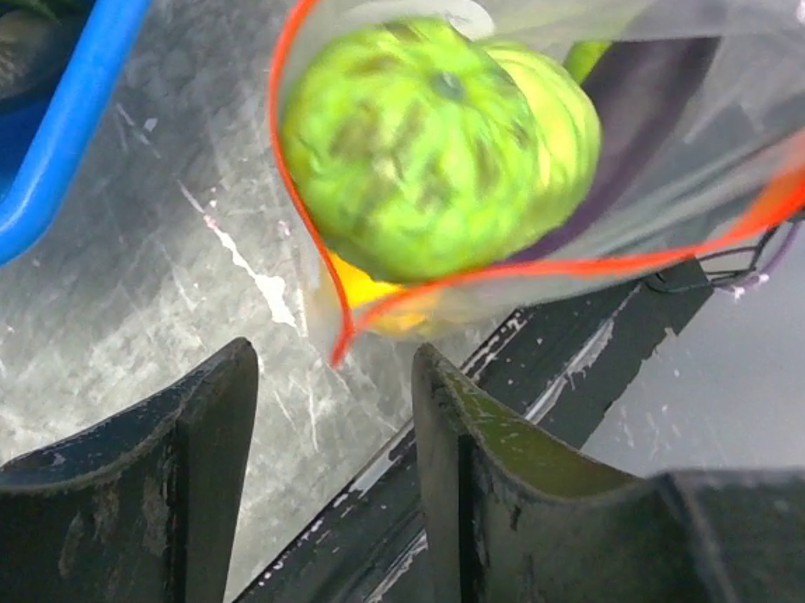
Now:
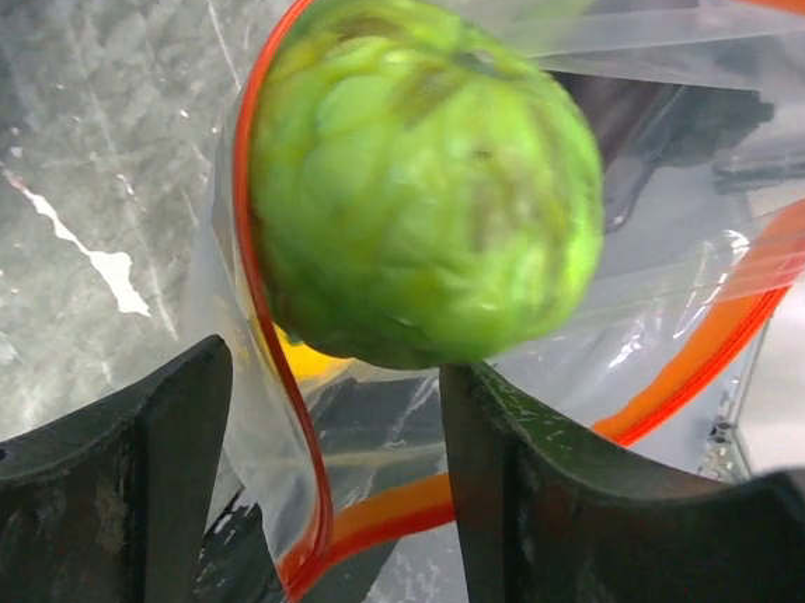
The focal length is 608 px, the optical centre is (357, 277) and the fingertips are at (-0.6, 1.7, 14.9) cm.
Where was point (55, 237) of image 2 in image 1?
[233, 263]
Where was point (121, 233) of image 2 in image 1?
[278, 263]
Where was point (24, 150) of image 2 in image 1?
[218, 202]
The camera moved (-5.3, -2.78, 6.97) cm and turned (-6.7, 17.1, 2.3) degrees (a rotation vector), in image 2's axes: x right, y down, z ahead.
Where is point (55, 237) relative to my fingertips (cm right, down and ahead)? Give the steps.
Same point in image 1: (233, 263)
Lens distortion: small
Without the rotation = (233, 263) rotated by (6.7, -17.1, -2.3) degrees = (20, 195)
Parallax in y = 195 - 237 = -42 px
Pixels from centre = 195 - 277 = -82 px
Depth = (focal length · move down - pixels from centre · move ahead) / parallax = (608 · (-2.78) - (-82) · 6.97) / (-42) = (-1690.24 - (-571.54)) / (-42) = -1118.7 / (-42) = 26.6 cm
Right of the camera = (x - centre x) · depth / focal length = (55 - 357) · 26.6 / 608 = -13.2 cm
Down from the camera = (y - centre y) · depth / focal length = (237 - 277) · 26.6 / 608 = -1.8 cm
Offset = (right, down, depth) - fingertips = (-13.2, -1.8, 26.6) - (-0.6, 1.7, 14.9) = (-12.6, -3.5, 11.7) cm
Between the fingers? no
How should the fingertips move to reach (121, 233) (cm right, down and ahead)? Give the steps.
Same point in image 1: (278, 263)
Lens distortion: small
Without the rotation = (278, 263) rotated by (6.7, -17.1, -2.3) degrees = (76, 194)
Parallax in x = 76 - 121 = -45 px
Pixels from centre = 76 - 357 = -281 px
Depth = (focal length · move right - pixels from centre · move ahead) / parallax = (608 · (-5.3) - (-281) · 6.97) / (-45) = (-3222.4 - (-1958.57)) / (-45) = -1263.83 / (-45) = 28.1 cm
Right of the camera = (x - centre x) · depth / focal length = (121 - 357) · 28.1 / 608 = -10.9 cm
Down from the camera = (y - centre y) · depth / focal length = (233 - 277) · 28.1 / 608 = -2.0 cm
Offset = (right, down, depth) - fingertips = (-10.9, -2.0, 28.1) - (-0.6, 1.7, 14.9) = (-10.3, -3.7, 13.2) cm
Between the fingers? no
